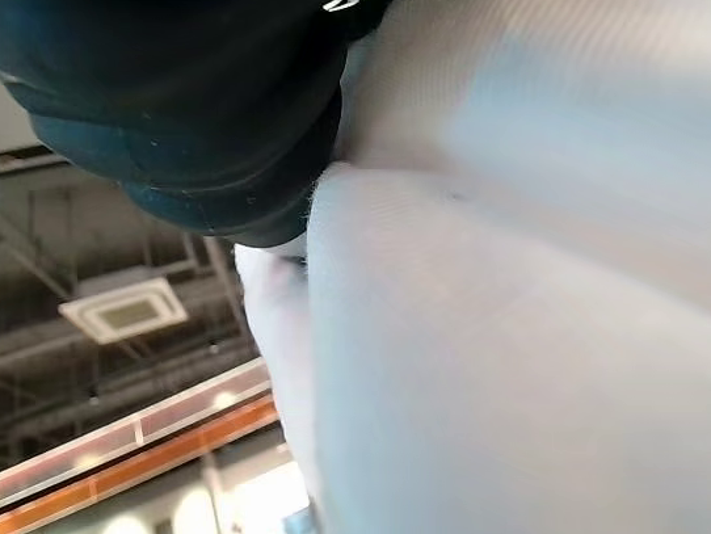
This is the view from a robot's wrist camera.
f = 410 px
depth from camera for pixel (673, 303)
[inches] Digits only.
2.8
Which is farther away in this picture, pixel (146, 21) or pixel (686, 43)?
pixel (686, 43)
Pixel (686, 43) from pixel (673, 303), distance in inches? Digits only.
2.0
